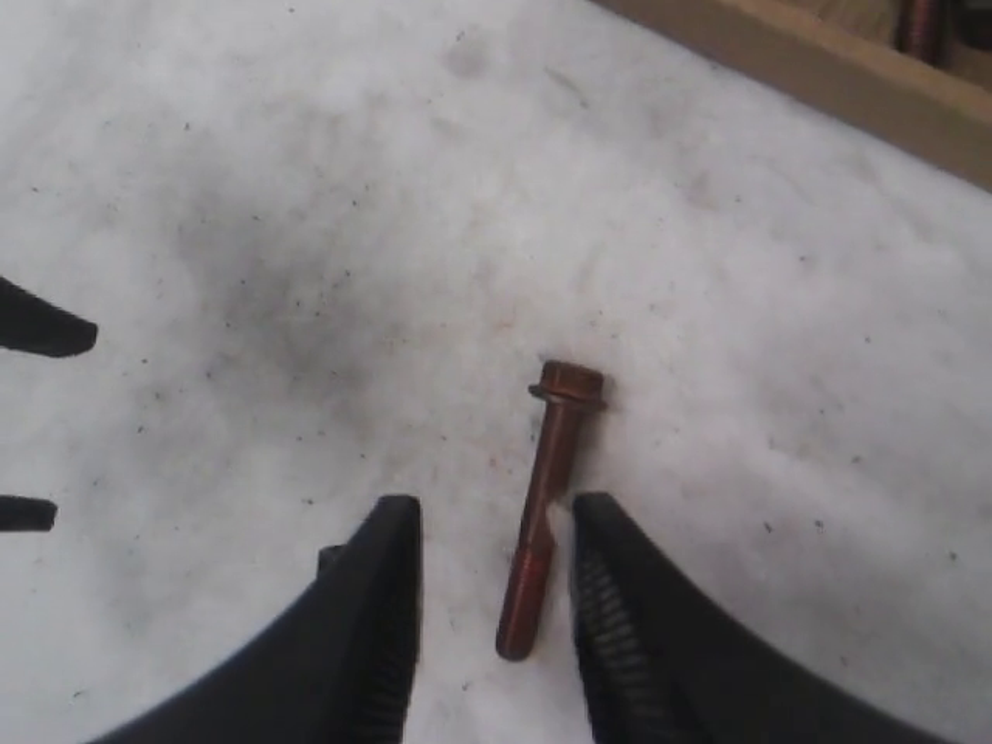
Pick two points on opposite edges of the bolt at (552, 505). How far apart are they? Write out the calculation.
Physical size ~ 7.1 cm
Edges: (535, 639), (571, 364)
Size in the image = sqrt((571 - 535)**2 + (639 - 364)**2) = 277 px
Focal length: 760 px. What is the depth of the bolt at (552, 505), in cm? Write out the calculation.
Depth = focal length * physical size / size in the image = 760 * 7.1 / 277 = 19.5 cm
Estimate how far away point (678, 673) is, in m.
0.07
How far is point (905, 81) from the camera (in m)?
0.15
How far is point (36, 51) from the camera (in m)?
0.26
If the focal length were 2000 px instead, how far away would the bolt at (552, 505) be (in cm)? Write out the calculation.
Depth = focal length * physical size / size in the image = 2000 * 7.1 / 277 = 51.3 cm
